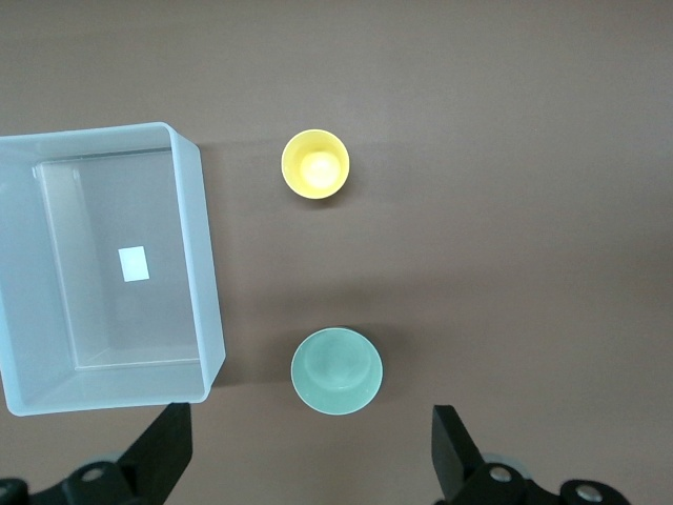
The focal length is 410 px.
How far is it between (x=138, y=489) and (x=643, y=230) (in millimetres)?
642

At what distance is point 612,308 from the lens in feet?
1.84

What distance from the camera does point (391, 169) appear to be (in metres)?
0.54

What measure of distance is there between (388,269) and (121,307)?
377 millimetres

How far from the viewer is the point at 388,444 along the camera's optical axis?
59.5 centimetres

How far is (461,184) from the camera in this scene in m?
0.54

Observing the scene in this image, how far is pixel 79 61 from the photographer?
0.52 metres

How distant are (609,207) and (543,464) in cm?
38.0

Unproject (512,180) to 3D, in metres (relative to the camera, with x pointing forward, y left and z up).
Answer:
(0.537, -0.229, 0.101)

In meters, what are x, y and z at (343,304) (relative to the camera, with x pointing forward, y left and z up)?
(0.565, -0.005, -0.066)

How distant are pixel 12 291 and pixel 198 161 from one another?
0.27 meters

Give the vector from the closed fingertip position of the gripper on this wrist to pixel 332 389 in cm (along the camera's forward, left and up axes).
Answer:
(41.6, 0.0, -12.7)

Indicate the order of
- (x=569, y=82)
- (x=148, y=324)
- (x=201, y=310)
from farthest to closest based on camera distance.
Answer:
(x=148, y=324)
(x=569, y=82)
(x=201, y=310)

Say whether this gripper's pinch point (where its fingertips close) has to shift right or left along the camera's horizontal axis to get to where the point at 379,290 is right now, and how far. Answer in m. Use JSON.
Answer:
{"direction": "right", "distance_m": 0.064}

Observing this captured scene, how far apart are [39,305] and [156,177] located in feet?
0.73

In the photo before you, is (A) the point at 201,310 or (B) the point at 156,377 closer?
(A) the point at 201,310

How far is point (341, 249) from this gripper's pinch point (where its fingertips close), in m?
0.40

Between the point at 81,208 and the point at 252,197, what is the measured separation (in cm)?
23.5

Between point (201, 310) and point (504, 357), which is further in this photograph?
point (504, 357)

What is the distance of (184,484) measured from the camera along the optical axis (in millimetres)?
610

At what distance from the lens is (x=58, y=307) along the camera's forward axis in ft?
1.83

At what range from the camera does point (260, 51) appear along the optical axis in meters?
0.52

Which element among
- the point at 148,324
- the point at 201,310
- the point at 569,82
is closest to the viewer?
the point at 201,310

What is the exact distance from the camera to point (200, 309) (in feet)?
1.55

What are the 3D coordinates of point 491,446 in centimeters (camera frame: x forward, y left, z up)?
(59.2, -22.2, -27.7)

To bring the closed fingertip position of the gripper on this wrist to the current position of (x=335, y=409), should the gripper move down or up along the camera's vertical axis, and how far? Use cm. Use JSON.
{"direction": "down", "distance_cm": 14.6}

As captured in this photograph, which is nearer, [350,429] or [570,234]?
[570,234]
